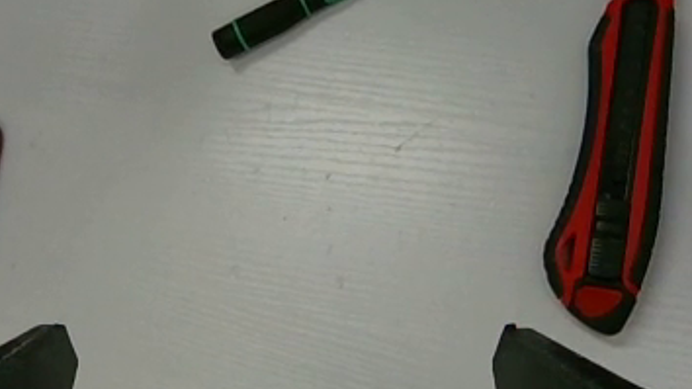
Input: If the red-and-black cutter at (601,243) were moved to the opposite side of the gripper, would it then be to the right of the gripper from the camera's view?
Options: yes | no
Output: no
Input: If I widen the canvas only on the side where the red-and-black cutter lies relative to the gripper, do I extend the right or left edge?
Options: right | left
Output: right
